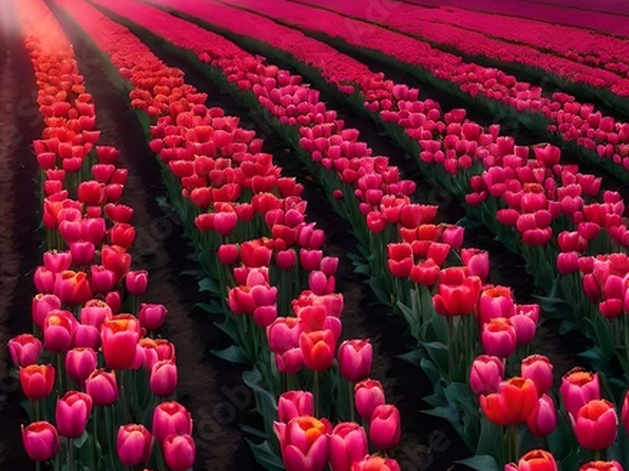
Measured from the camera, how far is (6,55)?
19944 mm

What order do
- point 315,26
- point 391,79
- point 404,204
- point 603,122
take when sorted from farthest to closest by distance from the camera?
point 315,26, point 391,79, point 603,122, point 404,204

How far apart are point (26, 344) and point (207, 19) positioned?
21745 mm

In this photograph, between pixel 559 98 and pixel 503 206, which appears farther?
pixel 559 98

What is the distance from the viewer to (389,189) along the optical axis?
637 centimetres

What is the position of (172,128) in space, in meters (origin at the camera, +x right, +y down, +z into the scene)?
(-1.13, -0.86, 7.85)

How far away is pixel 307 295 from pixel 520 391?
1.27 meters

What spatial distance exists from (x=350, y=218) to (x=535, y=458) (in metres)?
4.79

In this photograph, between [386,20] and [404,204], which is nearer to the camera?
[404,204]

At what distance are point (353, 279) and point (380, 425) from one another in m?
4.00

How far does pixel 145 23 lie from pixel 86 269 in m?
18.7

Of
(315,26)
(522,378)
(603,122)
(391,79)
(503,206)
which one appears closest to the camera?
(522,378)

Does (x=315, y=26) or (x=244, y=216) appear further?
(x=315, y=26)

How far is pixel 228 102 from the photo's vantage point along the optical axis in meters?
14.3

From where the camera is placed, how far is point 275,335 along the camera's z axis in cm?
369

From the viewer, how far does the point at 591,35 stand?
18.7 meters

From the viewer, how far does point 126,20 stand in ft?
83.2

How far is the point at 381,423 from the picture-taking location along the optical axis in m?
3.02

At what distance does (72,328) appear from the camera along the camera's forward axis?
395cm

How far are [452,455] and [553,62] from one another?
11619 millimetres

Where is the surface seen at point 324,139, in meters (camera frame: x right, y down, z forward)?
(0.08, -0.77, 7.86)

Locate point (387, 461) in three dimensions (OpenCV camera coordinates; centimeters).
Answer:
(20, 61, 268)

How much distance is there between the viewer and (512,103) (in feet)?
36.1
